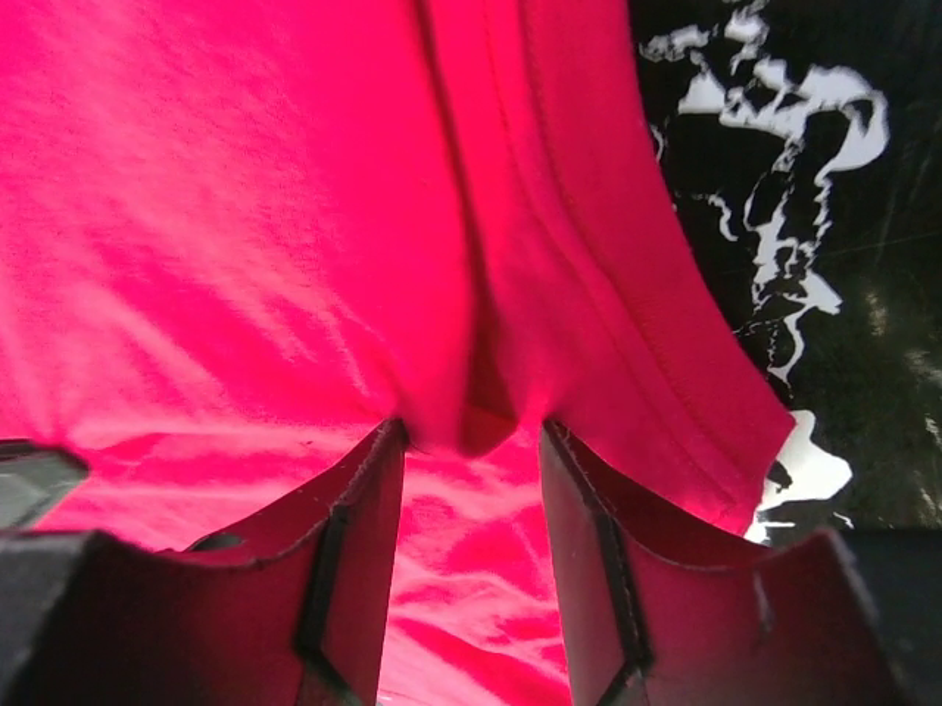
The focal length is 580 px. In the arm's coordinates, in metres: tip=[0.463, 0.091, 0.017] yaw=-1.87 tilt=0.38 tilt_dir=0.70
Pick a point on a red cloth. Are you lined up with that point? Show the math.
Red cloth: at (299, 221)
Where the gripper would land: (470, 434)
Error right in the picture ≈ -0.040 m
Error up in the picture ≈ 0.054 m
Picture right, in the arm's axes = (cos(yaw), sin(yaw)) = (cos(-1.87), sin(-1.87)) = (-0.295, -0.956)
Picture up, in the arm's axes = (-sin(yaw), cos(yaw)) = (0.956, -0.295)
Move = error right × picture right + error up × picture up = -0.040 × (-0.295, -0.956) + 0.054 × (0.956, -0.295) = (0.063, 0.022) m
Goal = tip + move = (0.463, 0.091) + (0.063, 0.022) = (0.526, 0.113) m
Length of the move = √(0.063² + 0.022²) = 0.067 m
Lined up (within 0.02 m)? 0.067 ≥ 0.02, so no
